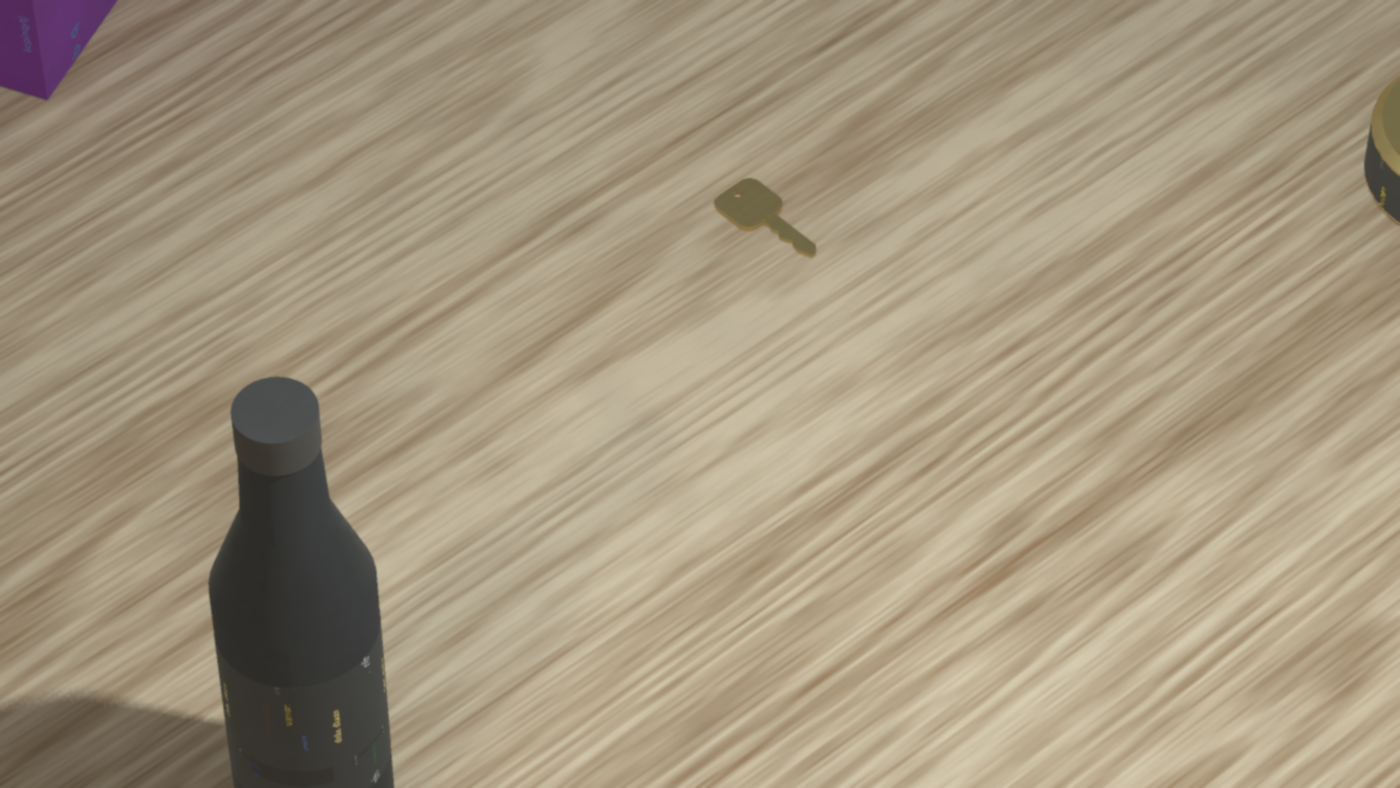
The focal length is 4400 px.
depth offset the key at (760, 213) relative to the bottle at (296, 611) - 1.1 ft
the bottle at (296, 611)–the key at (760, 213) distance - 1.3 ft
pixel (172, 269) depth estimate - 6.1 ft
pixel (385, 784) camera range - 5.4 ft
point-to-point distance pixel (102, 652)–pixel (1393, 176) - 1.9 ft
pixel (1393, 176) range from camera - 6.1 ft
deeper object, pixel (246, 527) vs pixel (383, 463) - pixel (383, 463)
